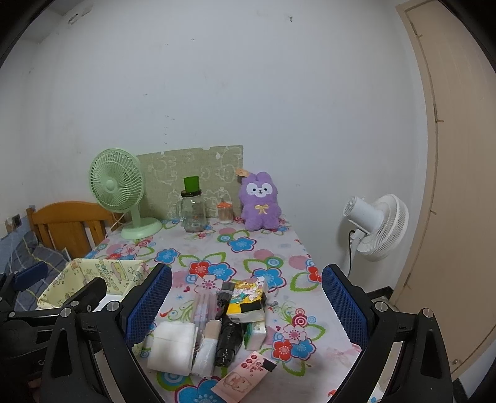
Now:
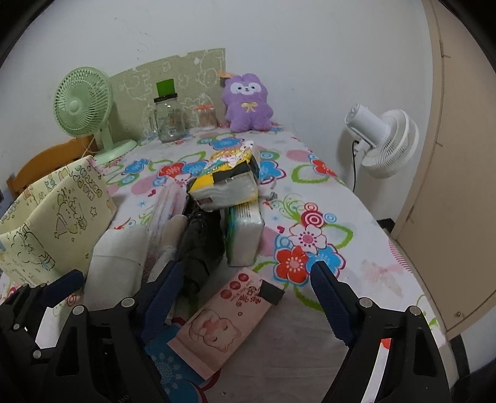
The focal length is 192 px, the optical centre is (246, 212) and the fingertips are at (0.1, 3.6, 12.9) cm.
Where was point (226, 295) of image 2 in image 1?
[244, 365]
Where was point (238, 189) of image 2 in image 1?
[254, 316]
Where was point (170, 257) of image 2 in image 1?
[213, 346]
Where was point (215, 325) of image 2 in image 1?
[238, 380]
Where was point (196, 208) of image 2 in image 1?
[228, 319]
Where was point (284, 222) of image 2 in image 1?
[281, 323]
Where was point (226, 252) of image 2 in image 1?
[244, 342]
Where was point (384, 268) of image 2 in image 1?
[342, 352]
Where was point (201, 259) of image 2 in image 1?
[232, 348]
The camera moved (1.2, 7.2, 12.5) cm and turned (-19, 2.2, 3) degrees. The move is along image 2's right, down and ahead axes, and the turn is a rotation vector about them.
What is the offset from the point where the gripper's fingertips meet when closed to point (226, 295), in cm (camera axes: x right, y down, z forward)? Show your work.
Match in image 1: (244, 365)
Lens distortion: too large to triangulate
Depth by eye ≈ 13.6 cm
Right of the camera ≈ -1.5 cm
Down from the camera ≈ 6.3 cm
From the fingertips = (right, down, depth) − fingertips = (-1.5, 6.3, 13.6) − (0.1, 3.6, 12.9) = (-1.6, 2.7, 0.7) cm
Would the fingertips close on that exact spot? no
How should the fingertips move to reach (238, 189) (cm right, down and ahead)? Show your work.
Match in image 1: (254, 316)
Lens distortion: too large to triangulate
Depth by eye ≈ 13.7 cm
Right of the camera = (x − centre x) × depth / focal length = (238 − 246) × 13.7 / 192 = -0.6 cm
Down from the camera = (y − centre y) × depth / focal length = (189 − 212) × 13.7 / 192 = -1.6 cm
From the fingertips = (right, down, depth) − fingertips = (-0.6, -1.6, 13.7) − (0.1, 3.6, 12.9) = (-0.7, -5.2, 0.8) cm
Would the fingertips close on that exact spot? no
